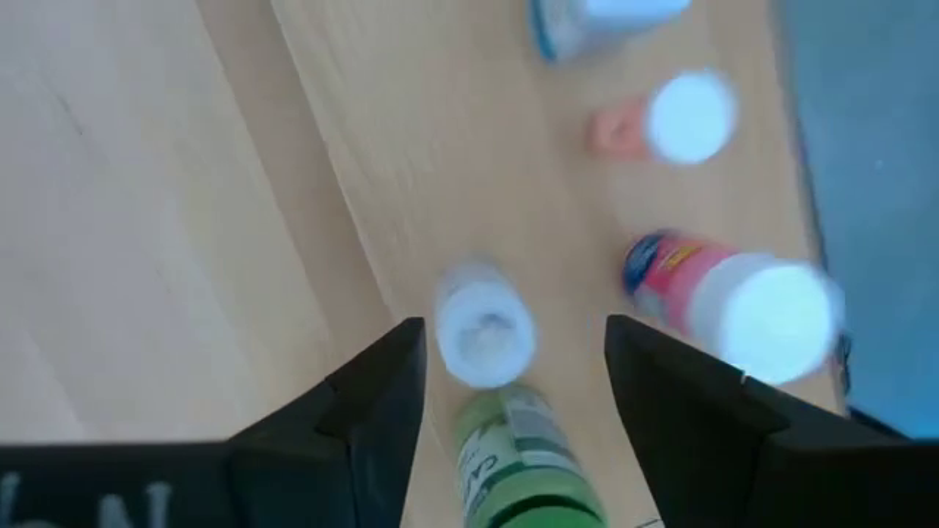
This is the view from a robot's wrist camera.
Determine if the pink-and-blue labelled bottle at (735, 299) is positioned left of the end effector. True or false?

false

How far is the small white-capped bottle at (484, 330) from the end effector fingertips? Answer in inches.

around 1.7 inches

Would a 0.54 inches advance of the TCP along its approach vector fall short of the pink-and-blue labelled bottle at (735, 299)? True or false?

true

